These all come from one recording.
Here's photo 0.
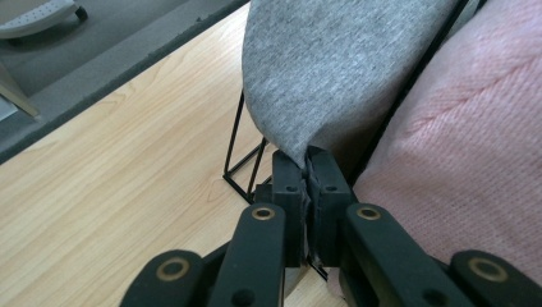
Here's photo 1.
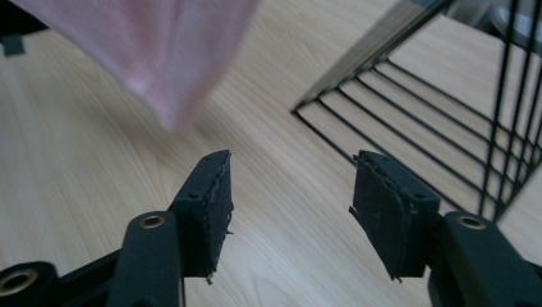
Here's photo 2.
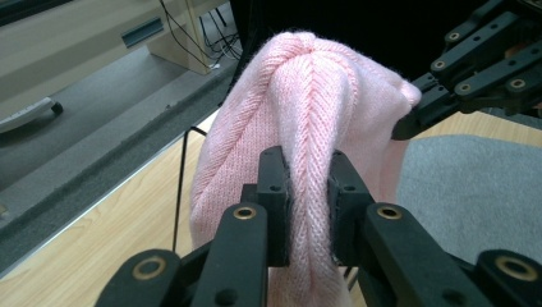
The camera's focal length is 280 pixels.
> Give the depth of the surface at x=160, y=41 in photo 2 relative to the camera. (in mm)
1720mm.
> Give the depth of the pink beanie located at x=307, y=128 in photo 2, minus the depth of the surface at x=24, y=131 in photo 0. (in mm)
-981mm.
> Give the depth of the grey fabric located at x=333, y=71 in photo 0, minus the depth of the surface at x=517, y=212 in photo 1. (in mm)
-130mm.
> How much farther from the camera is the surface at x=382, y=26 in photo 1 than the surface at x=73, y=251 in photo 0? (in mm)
176mm.
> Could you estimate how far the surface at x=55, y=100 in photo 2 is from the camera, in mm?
1600mm.
